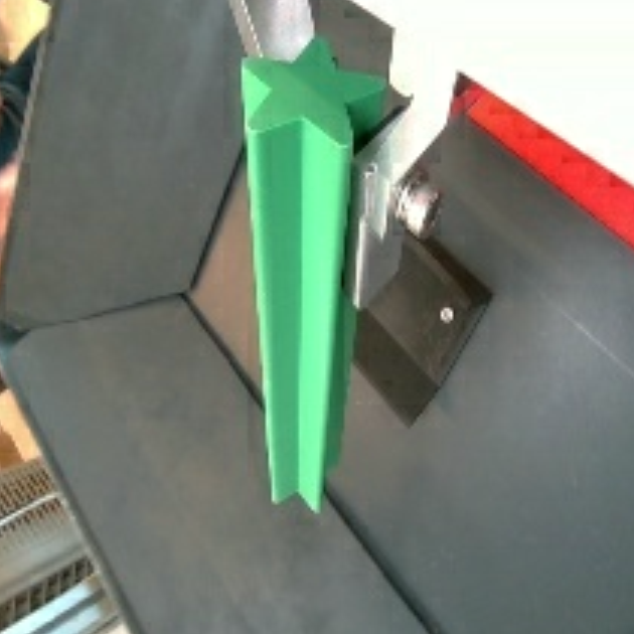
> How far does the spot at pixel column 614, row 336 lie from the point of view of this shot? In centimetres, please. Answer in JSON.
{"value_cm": 35.2}
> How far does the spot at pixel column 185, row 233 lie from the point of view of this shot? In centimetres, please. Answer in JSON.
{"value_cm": 55.7}
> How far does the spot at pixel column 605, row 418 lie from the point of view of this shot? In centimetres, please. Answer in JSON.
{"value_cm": 35.9}
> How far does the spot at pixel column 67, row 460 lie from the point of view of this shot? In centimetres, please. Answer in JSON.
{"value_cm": 51.3}
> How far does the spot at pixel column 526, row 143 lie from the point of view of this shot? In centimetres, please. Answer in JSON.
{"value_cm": 33.2}
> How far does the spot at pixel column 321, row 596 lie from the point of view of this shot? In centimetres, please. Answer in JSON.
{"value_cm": 45.1}
